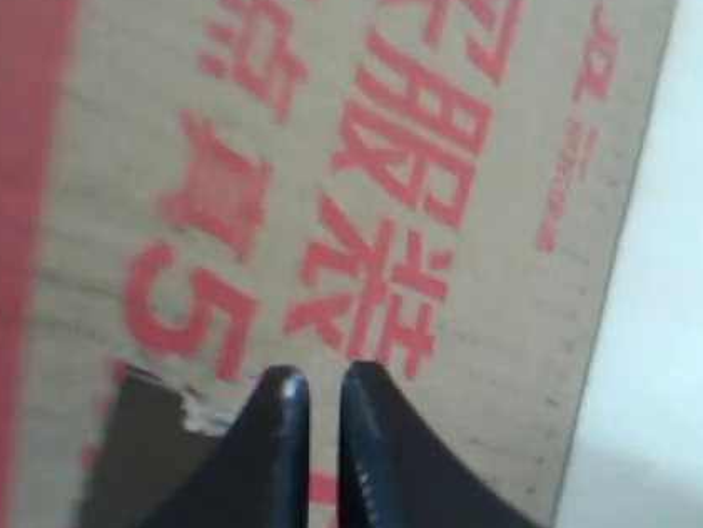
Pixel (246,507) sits 7.7cm from the camera.
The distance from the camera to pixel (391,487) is 8.4cm.
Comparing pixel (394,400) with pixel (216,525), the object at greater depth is pixel (394,400).
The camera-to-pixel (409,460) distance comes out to 9.0cm.
